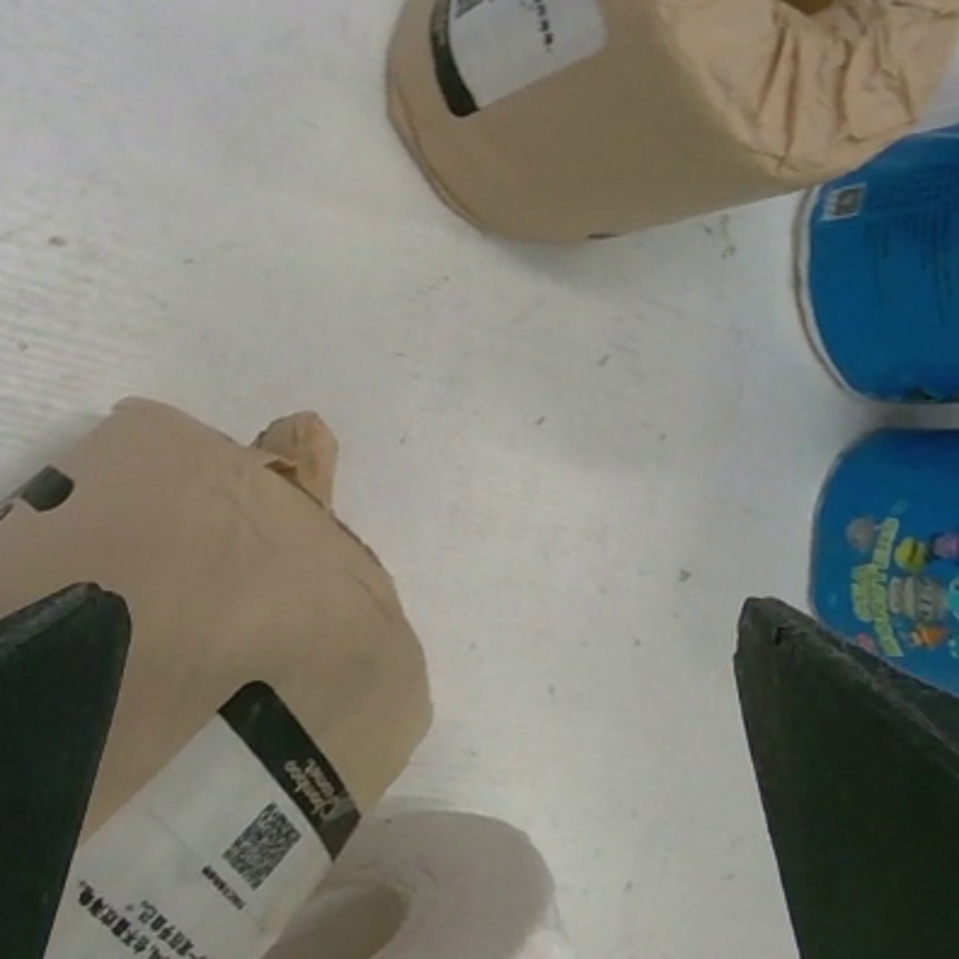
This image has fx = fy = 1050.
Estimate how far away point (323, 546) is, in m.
0.213
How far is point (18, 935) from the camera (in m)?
0.116
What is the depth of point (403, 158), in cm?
32.3
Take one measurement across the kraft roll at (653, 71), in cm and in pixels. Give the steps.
True size ≈ 15.2 cm
Endpoints: (388, 71), (943, 71)
Apparent size = 943 - 388 = 555 px
